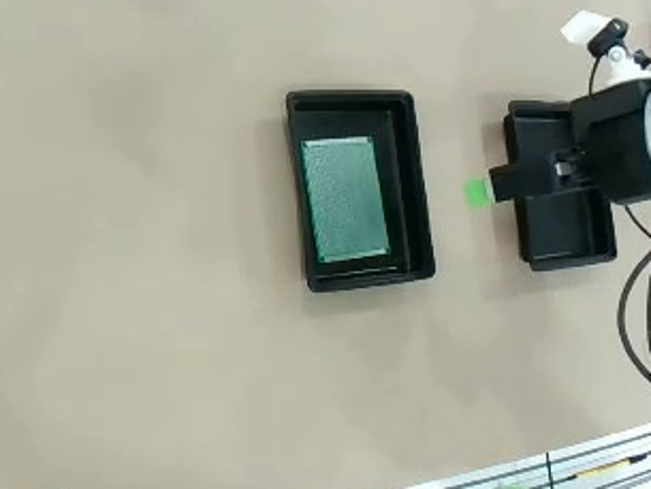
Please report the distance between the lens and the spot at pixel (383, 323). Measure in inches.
29.9 inches

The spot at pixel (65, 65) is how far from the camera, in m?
0.644 metres

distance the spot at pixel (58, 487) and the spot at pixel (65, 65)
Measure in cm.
37.0 centimetres

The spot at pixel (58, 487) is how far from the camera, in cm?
60.7 centimetres

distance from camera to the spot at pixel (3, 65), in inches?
24.4 inches

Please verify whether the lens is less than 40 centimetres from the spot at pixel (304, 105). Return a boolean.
false

